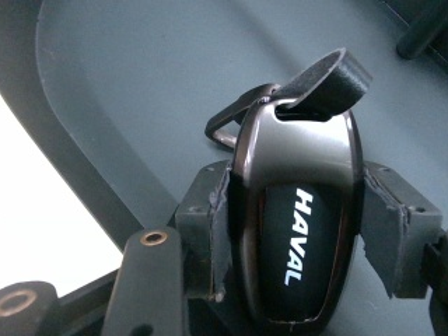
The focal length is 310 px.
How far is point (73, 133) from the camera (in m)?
0.13
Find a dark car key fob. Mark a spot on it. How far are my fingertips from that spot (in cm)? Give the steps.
Where the fingertips would meet: pixel (292, 185), depth ≈ 11.2 cm
Dark car key fob: pixel (296, 175), depth ≈ 8.4 cm
Ahead = object depth − fingertip depth = 8.4 − 11.2 = -2.8 cm
Right of the fingertips ≈ -0.1 cm
Down from the fingertips ≈ -0.4 cm
Total distance = √(ahead² + right² + down²) = √((-2.8)² + (-0.1)² + (-0.4)²) = 2.8 cm
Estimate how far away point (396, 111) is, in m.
0.14
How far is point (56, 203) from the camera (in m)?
0.13
